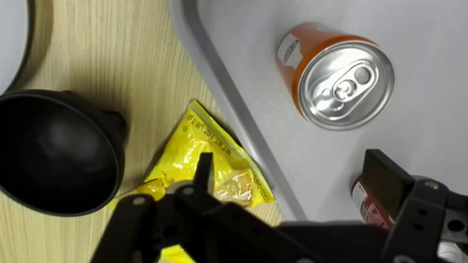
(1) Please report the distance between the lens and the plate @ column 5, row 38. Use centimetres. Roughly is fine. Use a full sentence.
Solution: The camera is separated from the plate @ column 5, row 38 by 25 cm.
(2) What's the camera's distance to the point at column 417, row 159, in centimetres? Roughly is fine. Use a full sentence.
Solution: Looking through the camera, the point at column 417, row 159 is about 29 cm away.
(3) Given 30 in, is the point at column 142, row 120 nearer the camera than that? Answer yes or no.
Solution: Yes.
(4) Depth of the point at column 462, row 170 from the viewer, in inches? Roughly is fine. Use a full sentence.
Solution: The distance from the camera to the point at column 462, row 170 is 12 in.
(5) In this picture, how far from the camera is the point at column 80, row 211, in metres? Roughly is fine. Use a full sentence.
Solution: The distance from the camera to the point at column 80, row 211 is 0.26 m.
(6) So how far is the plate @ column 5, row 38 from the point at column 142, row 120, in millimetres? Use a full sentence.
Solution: The plate @ column 5, row 38 and the point at column 142, row 120 sit about 135 mm from each other.
